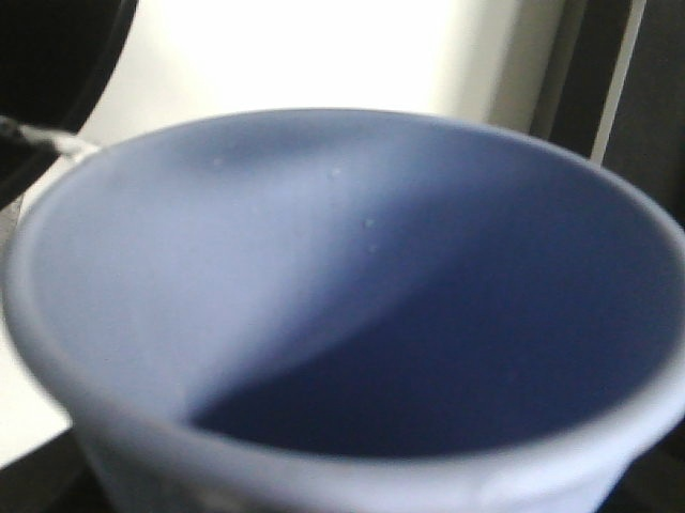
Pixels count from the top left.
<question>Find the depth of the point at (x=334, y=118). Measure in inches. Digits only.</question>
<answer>4.2</answer>
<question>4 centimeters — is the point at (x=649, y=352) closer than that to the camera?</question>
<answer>No</answer>
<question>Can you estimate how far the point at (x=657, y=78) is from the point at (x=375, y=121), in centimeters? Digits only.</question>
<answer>23.3</answer>
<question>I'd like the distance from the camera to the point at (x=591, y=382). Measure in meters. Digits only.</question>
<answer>0.081</answer>
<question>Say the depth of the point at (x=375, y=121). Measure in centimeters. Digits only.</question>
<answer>10.6</answer>
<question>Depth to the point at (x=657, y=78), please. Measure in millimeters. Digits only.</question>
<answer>269</answer>
